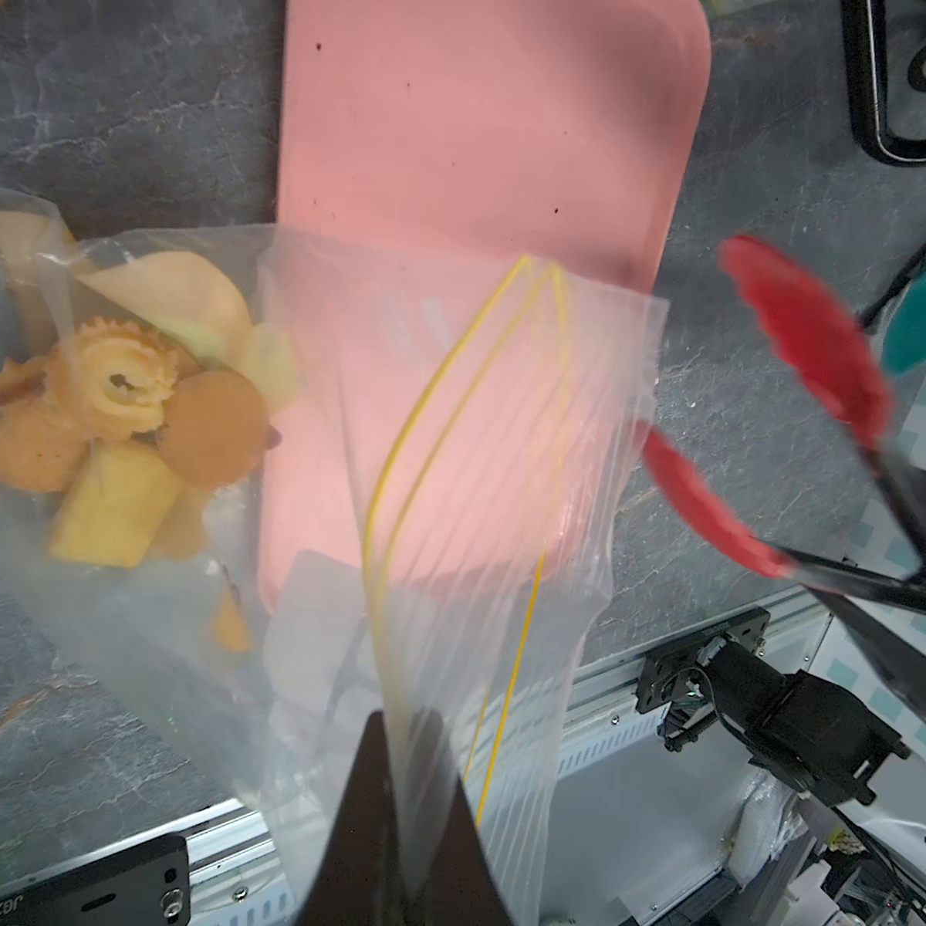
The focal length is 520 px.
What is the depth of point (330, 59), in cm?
19.4
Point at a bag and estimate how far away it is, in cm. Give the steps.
Position in the image: (305, 512)
Endpoints: (235, 794), (305, 233)
Span in the image = sqrt((305 - 235)^2 + (794 - 233)^2) = 565 px
Actual span: about 28.4 cm
Distance from the camera = focal length * actual span / span in the image = 520 * 28.4 / 565 = 26.1 cm
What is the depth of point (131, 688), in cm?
24.0
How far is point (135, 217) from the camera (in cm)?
18.6
